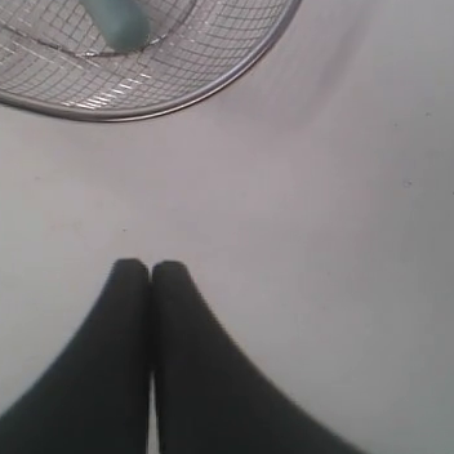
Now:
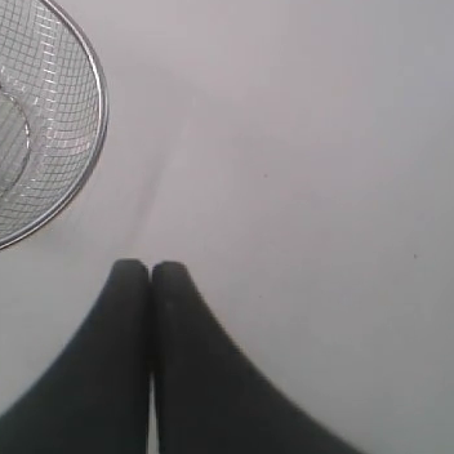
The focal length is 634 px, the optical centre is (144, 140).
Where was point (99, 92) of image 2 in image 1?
out of view
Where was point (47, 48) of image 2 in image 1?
out of view
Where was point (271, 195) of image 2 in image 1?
out of view
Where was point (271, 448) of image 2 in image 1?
on the gripper
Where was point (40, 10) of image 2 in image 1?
out of view
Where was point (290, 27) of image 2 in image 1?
out of view
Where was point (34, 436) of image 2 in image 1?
on the gripper
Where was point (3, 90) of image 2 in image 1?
out of view
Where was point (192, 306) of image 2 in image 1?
on the gripper
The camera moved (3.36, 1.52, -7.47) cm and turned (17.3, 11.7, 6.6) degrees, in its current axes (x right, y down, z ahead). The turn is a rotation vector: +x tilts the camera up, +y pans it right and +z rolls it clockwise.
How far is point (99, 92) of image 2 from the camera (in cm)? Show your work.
Same point in image 1: out of view, so can't triangulate
Depth ≈ 38.4 cm
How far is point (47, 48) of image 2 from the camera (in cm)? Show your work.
Same point in image 1: out of view, so can't triangulate
Depth ≈ 42.8 cm
